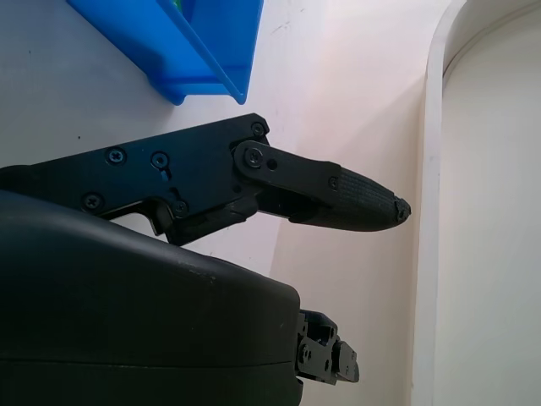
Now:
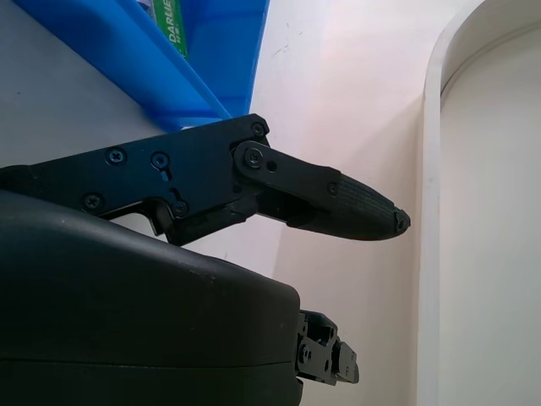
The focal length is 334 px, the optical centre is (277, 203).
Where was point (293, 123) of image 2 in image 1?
[295, 102]
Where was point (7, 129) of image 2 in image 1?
[16, 89]
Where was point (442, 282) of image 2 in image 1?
[441, 260]
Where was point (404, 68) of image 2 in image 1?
[407, 48]
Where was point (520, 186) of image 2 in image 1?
[520, 166]
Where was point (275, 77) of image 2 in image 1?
[276, 53]
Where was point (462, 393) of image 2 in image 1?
[458, 367]
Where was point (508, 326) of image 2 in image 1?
[504, 302]
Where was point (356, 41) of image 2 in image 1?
[358, 21]
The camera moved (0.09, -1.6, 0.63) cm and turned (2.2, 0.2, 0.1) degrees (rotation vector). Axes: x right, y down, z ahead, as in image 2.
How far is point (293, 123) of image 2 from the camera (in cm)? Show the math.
Match in image 1: (295, 102)
Lens distortion: small
Without the rotation = (295, 102) rotated by (-2.2, -0.2, -0.1) degrees = (293, 116)
Shift in y = 116 − 123 = -7 px, too small to triangulate
Depth by eye ≈ 62.0 cm
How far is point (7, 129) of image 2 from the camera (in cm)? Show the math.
Match in image 1: (16, 89)
Lens distortion: small
Without the rotation = (16, 89) rotated by (-2.2, -0.2, -0.1) degrees = (17, 103)
Shift in y = 103 − 129 = -26 px
Pixels from centre = 103 − 203 = -100 px
Depth = (focal length × move down − pixels from centre × move ahead) / shift = (334 × (-1.6) − (-100) × 0.63) / (-26) = (-534.4 − (-63)) / (-26) = -471.4 / (-26) = 18.1 cm
